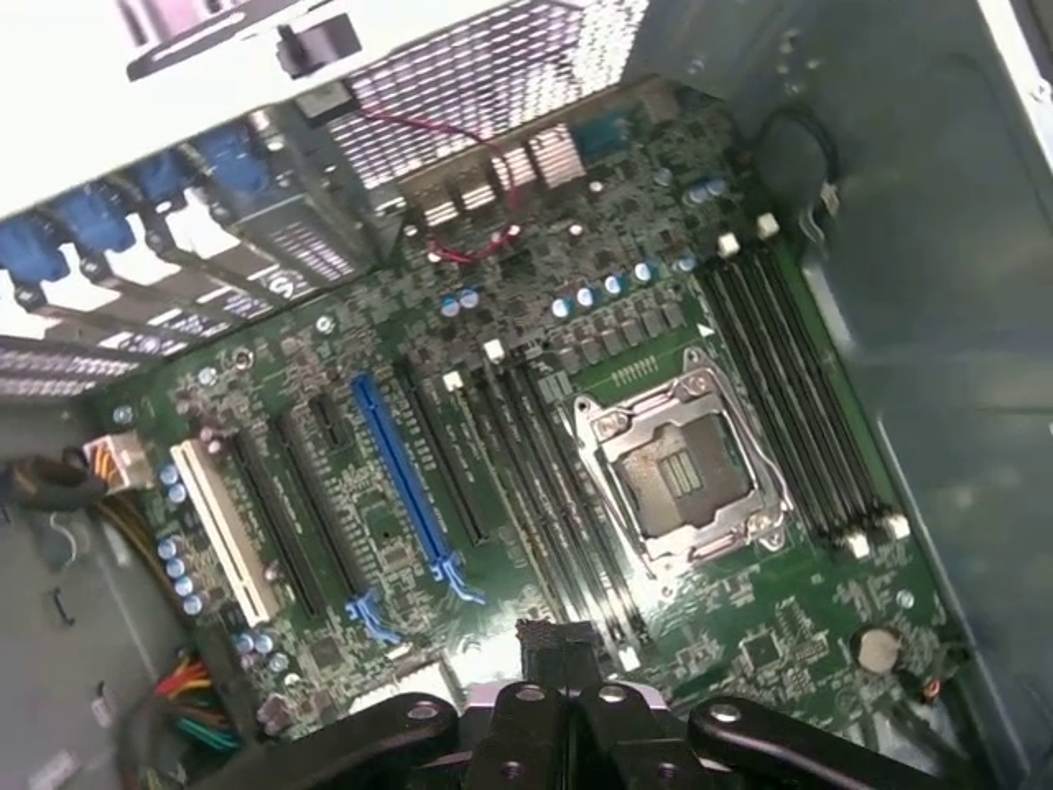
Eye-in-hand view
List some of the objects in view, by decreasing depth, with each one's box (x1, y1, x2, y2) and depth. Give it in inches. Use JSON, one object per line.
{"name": "black PCIe slot", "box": [704, 273, 828, 535], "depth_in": 11.9}
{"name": "black PCIe slot", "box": [755, 260, 884, 512], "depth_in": 11.9}
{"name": "black PCIe slot", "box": [732, 262, 869, 525], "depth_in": 11.9}
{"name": "black PCIe slot", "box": [722, 263, 857, 532], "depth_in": 11.9}
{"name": "silver CPU socket", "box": [574, 347, 786, 561], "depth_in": 11.8}
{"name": "black PCIe slot", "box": [466, 380, 592, 619], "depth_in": 11.7}
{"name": "black PCIe slot", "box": [494, 375, 625, 642], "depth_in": 11.6}
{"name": "black PCIe slot", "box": [505, 367, 647, 635], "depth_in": 11.6}
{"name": "red wire", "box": [360, 107, 518, 265], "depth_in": 11.6}
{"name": "green computer motherboard", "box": [92, 97, 949, 739], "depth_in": 11.6}
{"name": "black PCIe slot", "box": [393, 360, 489, 546], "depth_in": 11.4}
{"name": "black PCIe slot", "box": [230, 433, 326, 617], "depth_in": 11.3}
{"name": "black PCIe slot", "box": [268, 413, 367, 601], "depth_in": 11.3}
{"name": "black RAM slot", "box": [306, 392, 354, 451], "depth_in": 11.3}
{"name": "blue PCIe slot", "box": [350, 374, 484, 604], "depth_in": 11.2}
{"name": "white PCI slot", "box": [171, 439, 280, 627], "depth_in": 11.1}
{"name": "colorful wire bundle", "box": [155, 658, 240, 752], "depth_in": 10.3}
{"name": "gray metal computer case", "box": [0, 0, 1053, 785], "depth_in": 9.0}

